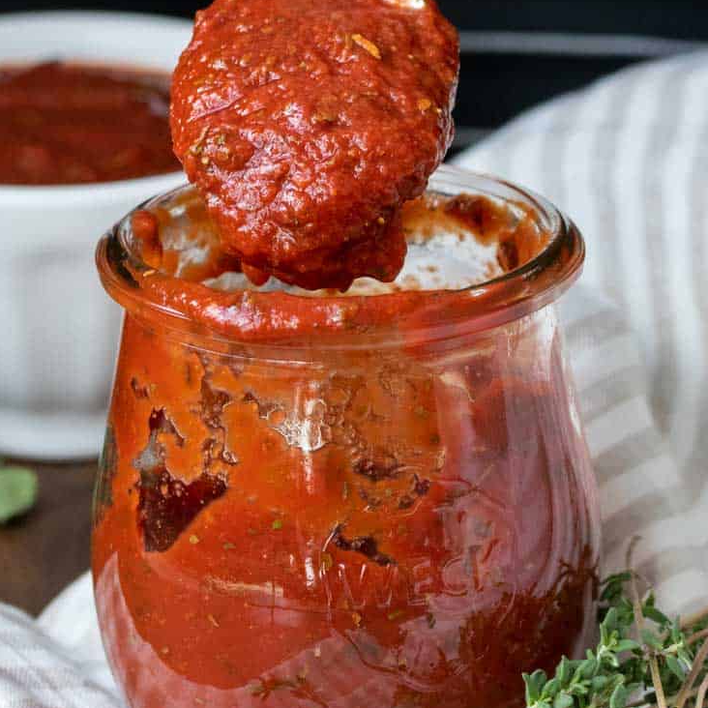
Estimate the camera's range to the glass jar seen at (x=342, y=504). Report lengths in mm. I'd estimate 382 millimeters.
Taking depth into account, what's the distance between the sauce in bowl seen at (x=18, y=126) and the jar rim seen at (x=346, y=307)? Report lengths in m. That's roughly 0.15 meters.
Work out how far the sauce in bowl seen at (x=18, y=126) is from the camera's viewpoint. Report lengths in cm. It's roughly 52 centimeters from the lens.
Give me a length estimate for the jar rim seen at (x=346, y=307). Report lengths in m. Roughly 0.06 meters.
